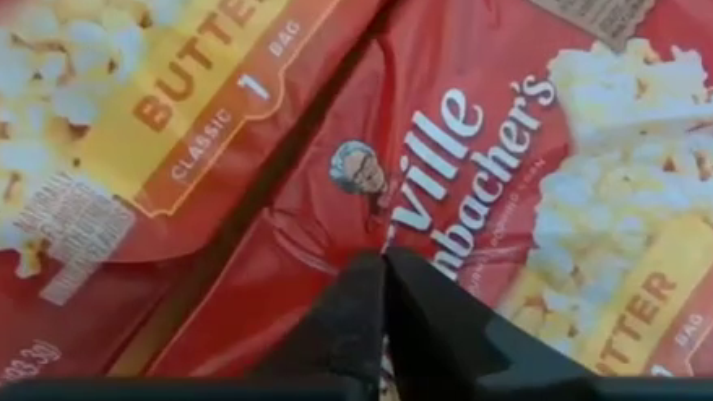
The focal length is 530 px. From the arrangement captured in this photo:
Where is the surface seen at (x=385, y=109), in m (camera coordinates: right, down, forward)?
(0.006, -0.019, 0.108)

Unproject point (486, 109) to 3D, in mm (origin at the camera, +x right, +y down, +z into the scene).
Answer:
(28, -20, 114)

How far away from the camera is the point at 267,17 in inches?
3.88

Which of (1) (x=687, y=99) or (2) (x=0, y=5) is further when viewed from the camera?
(1) (x=687, y=99)

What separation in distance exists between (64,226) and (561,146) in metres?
0.104

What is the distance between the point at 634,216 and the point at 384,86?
6.5cm

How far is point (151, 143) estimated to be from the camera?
0.313ft

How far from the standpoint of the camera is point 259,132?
0.102 m

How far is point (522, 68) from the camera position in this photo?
0.383 feet

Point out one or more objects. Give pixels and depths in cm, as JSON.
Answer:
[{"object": "printed portrait", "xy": [359, 189], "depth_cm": 10.8}]

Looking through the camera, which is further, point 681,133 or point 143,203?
point 681,133

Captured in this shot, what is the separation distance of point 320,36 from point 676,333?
10.3cm

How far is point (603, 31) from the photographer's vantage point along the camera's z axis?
0.121 m

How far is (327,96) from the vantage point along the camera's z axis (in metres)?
0.107

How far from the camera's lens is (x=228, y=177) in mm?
101

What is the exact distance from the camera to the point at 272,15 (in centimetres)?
9.9

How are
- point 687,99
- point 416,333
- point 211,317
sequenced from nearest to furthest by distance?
point 416,333 < point 211,317 < point 687,99
